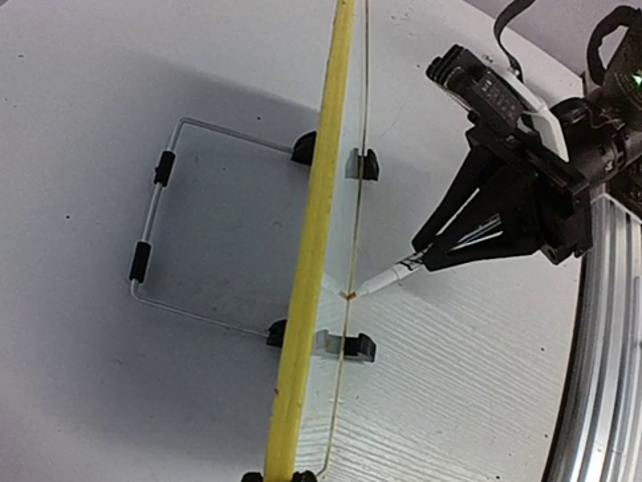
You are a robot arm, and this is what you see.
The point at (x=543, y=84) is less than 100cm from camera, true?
Yes.
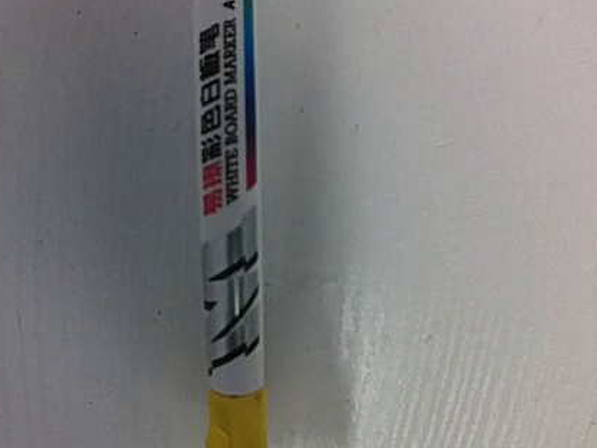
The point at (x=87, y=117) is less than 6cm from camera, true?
No.
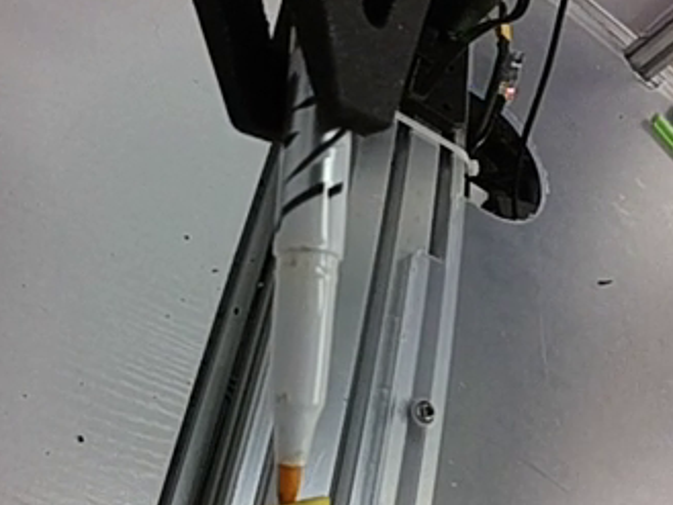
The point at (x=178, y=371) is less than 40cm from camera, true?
Yes.
